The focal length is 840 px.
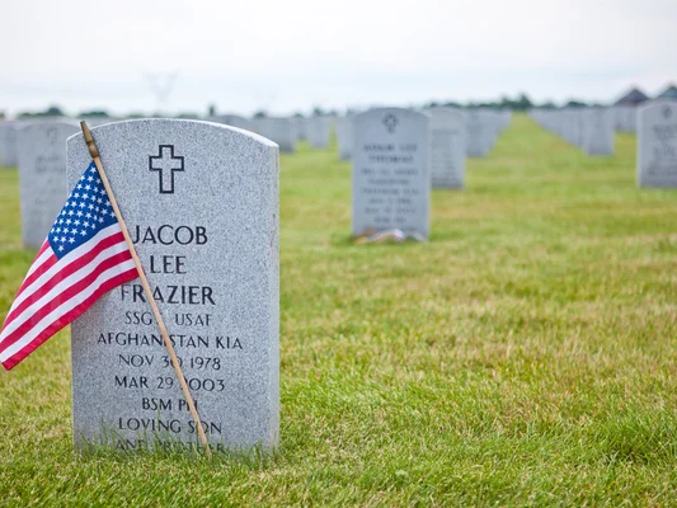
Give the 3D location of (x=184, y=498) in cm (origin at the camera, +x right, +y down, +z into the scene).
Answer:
(-61, 97, 333)

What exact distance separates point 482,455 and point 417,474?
1.27 ft

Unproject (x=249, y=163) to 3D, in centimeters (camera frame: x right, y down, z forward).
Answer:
(-40, -40, 372)

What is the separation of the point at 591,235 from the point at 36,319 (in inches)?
333

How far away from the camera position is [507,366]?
5.14 meters

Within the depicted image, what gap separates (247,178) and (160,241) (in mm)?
505

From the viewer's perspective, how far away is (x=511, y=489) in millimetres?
3445

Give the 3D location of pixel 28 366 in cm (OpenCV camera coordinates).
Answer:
(-208, 75, 561)

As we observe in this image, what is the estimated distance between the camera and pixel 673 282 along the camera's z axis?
7526 mm

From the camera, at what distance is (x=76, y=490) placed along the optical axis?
338cm

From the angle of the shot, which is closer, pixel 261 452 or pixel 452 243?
pixel 261 452

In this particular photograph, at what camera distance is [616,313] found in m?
6.47

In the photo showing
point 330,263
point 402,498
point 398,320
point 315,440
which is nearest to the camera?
point 402,498

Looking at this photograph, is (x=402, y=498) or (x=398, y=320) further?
(x=398, y=320)

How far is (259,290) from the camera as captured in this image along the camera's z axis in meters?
3.76

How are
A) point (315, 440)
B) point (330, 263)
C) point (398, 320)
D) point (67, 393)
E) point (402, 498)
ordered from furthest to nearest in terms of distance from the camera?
point (330, 263), point (398, 320), point (67, 393), point (315, 440), point (402, 498)

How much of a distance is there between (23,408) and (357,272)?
4440 millimetres

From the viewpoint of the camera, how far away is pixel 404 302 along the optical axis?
7.04 meters

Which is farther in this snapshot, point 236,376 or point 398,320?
point 398,320

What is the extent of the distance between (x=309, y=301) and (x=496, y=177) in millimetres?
14606

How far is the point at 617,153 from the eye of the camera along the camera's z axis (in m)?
28.7

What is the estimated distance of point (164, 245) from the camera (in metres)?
3.83

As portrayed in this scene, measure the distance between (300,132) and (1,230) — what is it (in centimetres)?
3275
